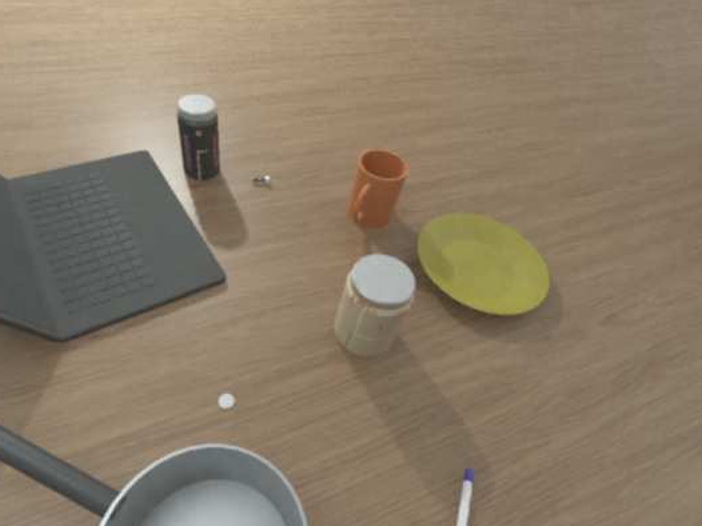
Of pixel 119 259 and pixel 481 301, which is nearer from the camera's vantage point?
pixel 119 259

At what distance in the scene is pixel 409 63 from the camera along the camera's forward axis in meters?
1.220

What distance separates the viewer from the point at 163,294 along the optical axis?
1.936ft

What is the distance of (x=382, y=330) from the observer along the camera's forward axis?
21.61 inches

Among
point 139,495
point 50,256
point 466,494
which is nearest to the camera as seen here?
point 139,495

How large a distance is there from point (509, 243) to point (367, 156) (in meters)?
0.283

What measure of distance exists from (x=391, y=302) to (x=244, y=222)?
0.321m

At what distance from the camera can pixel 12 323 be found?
464 millimetres

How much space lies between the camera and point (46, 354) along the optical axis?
1.696 feet

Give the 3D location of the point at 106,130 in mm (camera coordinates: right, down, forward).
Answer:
(-452, -245, 814)

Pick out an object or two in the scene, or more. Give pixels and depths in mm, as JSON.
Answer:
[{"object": "jar", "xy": [199, 136], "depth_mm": 701}, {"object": "mug", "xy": [377, 188], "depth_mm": 705}, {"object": "laptop", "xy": [43, 238], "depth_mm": 612}]

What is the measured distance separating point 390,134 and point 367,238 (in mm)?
328

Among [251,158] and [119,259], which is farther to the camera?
[251,158]

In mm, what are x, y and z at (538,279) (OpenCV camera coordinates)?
(296, 27, 733)

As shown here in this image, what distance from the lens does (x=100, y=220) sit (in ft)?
2.141

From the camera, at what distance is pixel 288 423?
52.0 centimetres

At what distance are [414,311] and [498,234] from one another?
238 mm

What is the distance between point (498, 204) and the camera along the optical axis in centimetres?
87.6
